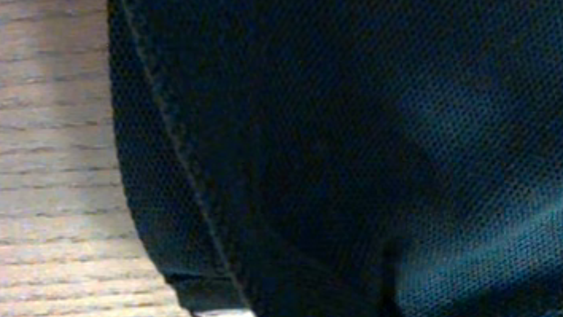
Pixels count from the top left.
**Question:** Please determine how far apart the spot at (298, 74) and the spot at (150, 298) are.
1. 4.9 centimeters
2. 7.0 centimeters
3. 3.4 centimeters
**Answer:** 1

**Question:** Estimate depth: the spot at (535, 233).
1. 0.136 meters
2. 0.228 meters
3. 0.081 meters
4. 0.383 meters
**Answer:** 3

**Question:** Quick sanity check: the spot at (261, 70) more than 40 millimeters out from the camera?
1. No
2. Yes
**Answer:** 2

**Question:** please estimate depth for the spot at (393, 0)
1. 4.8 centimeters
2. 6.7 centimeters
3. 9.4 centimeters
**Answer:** 2

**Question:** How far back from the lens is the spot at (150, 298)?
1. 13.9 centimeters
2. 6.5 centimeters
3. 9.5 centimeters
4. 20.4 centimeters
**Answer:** 3

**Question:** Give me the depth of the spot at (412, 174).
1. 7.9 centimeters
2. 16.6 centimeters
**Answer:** 1

